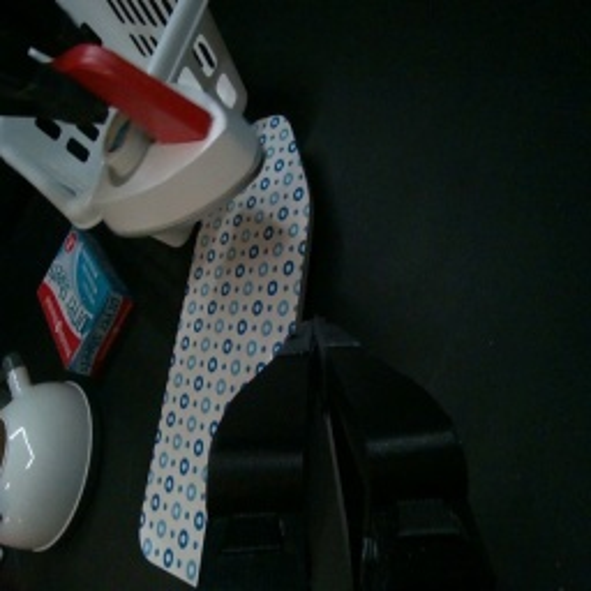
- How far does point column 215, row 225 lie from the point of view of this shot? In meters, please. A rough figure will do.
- 0.31 meters.
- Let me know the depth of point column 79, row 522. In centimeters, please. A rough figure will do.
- 31 centimeters.
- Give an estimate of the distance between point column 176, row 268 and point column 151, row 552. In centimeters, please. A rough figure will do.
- 18 centimeters.
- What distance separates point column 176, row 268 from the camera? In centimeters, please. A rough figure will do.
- 34 centimeters.
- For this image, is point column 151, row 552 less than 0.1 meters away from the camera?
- No.
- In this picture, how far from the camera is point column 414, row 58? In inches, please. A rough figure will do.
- 11 inches.
